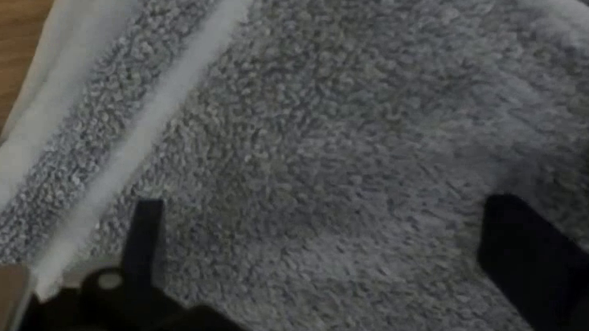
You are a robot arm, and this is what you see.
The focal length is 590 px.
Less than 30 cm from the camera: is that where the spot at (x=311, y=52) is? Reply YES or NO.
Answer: YES
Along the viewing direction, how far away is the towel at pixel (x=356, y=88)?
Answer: 17.0 cm
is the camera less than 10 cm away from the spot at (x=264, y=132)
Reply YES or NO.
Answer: NO
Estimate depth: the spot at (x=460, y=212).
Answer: 17.6 cm
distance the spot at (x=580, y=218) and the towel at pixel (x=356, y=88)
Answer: 7.1 cm
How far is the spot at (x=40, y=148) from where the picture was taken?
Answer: 18.4 cm
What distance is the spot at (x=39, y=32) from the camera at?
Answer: 19.6 cm
